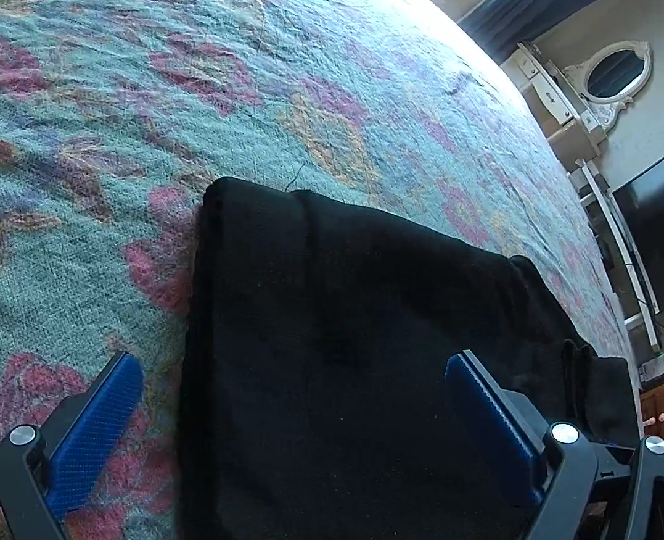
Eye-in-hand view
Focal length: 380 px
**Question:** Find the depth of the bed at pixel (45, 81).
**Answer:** about 11 cm

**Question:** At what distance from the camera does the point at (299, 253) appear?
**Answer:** about 15 cm

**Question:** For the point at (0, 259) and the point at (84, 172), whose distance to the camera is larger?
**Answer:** the point at (84, 172)

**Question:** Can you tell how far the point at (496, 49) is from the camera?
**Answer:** about 259 cm

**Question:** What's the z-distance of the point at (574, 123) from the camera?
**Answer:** about 198 cm

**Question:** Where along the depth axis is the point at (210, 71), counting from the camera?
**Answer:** about 18 cm

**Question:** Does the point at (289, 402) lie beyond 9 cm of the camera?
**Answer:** yep

